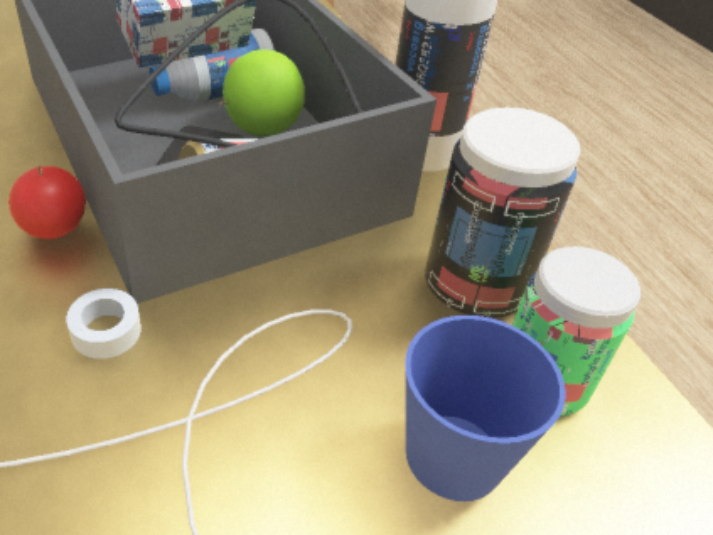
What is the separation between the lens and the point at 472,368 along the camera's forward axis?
18.68 inches

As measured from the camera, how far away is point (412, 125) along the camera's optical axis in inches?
22.62

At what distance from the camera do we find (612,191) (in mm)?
2058

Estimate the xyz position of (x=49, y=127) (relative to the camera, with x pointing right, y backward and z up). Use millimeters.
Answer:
(-315, -698, 145)

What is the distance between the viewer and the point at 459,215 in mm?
516

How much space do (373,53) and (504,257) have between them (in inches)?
8.60

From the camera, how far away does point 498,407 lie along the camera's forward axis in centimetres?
47.9

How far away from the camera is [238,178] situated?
514mm

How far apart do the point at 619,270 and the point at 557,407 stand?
4.25 inches

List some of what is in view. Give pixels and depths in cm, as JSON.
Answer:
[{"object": "jar", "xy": [499, 210], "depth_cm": 49.4}, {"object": "box", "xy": [182, 4], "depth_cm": 64.2}, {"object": "cup", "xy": [477, 397], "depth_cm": 48.6}]

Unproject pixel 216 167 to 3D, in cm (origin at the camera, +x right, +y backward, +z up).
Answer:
(-9.9, -49.7, 7.1)

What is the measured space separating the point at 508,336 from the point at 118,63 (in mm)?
573

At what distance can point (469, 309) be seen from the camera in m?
0.562

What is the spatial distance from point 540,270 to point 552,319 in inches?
1.21

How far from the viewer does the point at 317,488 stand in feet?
1.491
